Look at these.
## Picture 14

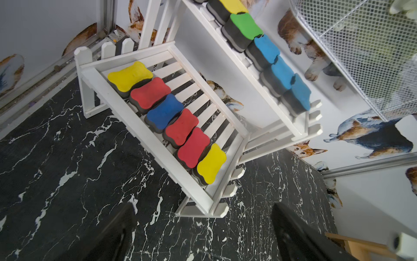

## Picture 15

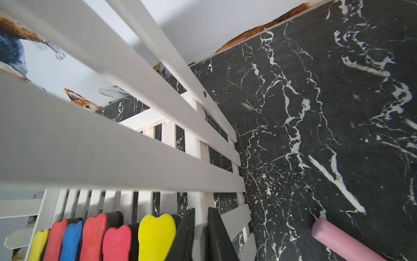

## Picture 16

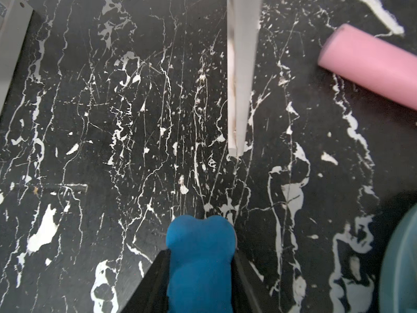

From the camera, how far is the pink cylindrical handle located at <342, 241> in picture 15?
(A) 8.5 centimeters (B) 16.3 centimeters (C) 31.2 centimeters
(B) 16.3 centimeters
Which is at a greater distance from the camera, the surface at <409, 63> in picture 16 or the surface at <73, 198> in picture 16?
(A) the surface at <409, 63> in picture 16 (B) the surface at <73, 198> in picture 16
(B) the surface at <73, 198> in picture 16
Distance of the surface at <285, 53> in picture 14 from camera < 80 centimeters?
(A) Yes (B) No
(A) Yes
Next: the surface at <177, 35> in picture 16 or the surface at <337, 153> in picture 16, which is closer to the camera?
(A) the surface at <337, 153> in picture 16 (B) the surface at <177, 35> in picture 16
(A) the surface at <337, 153> in picture 16
